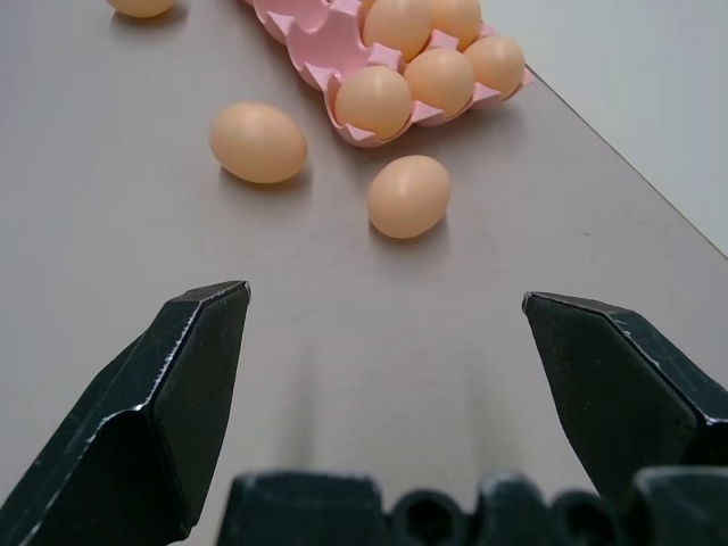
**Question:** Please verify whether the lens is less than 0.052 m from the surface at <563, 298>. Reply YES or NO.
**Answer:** NO.

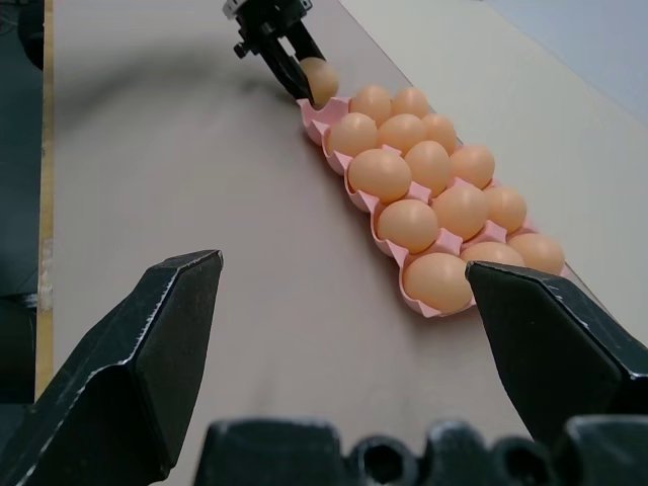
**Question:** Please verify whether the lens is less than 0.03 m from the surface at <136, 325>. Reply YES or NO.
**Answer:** NO.

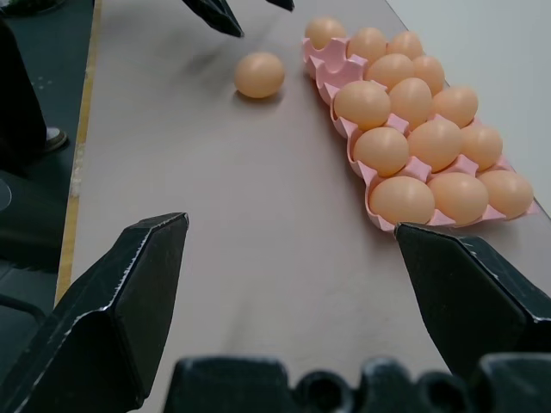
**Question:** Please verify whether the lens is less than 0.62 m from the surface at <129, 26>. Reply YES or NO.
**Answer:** YES.

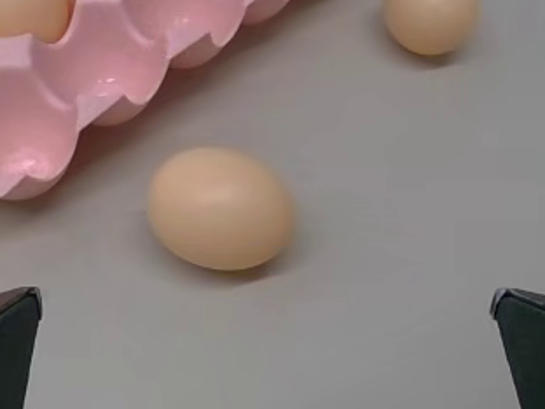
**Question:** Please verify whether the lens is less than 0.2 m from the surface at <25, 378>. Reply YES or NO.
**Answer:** YES.

